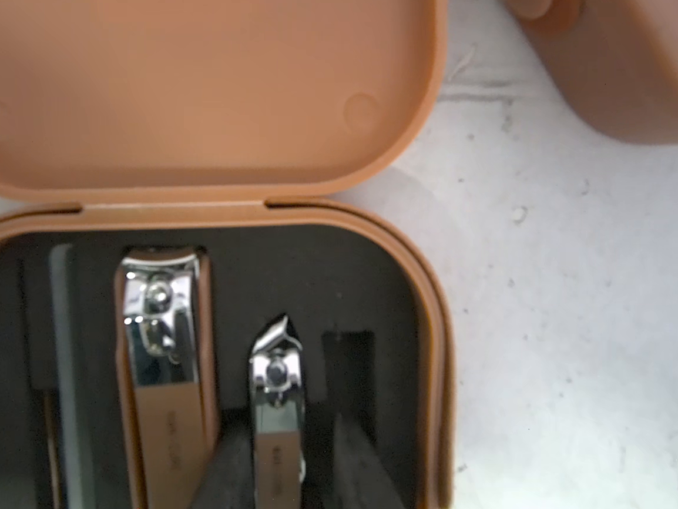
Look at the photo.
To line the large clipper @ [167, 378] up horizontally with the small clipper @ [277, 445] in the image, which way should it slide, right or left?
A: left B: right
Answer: B
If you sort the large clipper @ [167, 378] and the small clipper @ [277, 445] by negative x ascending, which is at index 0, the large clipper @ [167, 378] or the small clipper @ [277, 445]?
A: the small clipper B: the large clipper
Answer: A
